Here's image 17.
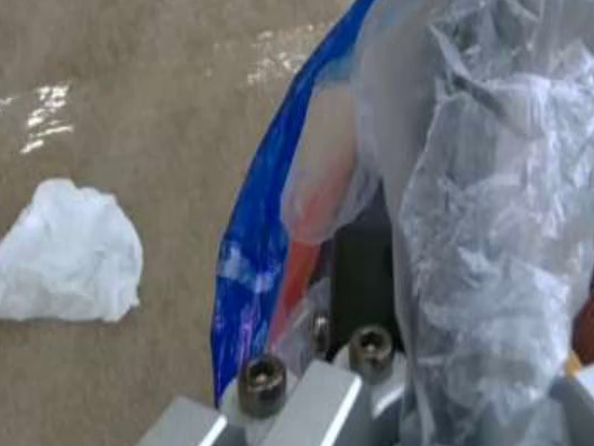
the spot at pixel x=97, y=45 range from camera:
53 cm.
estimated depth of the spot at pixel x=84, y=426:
43 cm.
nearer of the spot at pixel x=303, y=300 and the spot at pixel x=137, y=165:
The spot at pixel x=303, y=300.
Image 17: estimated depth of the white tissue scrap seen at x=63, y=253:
44 cm.
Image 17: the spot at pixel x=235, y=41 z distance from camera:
59 cm.
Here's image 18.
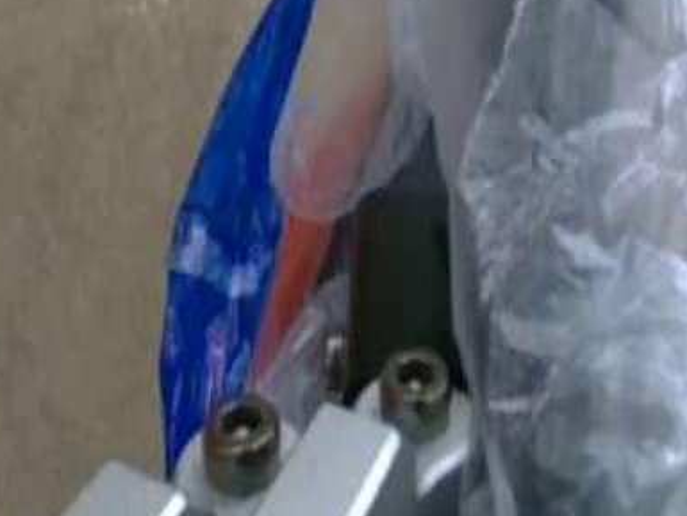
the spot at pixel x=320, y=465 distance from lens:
9 cm.
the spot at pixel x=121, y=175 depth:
54 cm.
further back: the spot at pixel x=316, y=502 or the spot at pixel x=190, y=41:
The spot at pixel x=190, y=41.
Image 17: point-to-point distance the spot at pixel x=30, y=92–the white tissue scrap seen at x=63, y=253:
13 cm.
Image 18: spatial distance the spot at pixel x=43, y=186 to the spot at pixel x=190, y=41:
12 cm.
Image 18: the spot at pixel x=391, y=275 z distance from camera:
12 cm.
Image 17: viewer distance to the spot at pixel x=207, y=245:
51 cm.
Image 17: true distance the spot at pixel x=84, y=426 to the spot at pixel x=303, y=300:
36 cm.
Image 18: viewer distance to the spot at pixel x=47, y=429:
49 cm.
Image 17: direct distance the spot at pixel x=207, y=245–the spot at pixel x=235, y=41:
18 cm.
